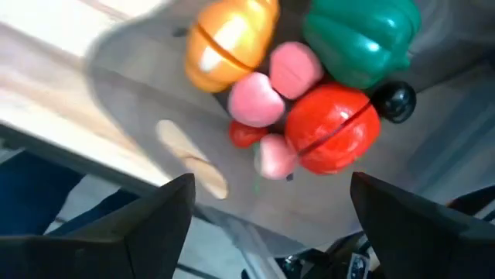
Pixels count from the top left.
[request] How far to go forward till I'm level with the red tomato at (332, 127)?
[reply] 1.2 inches
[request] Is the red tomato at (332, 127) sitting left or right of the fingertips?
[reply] right
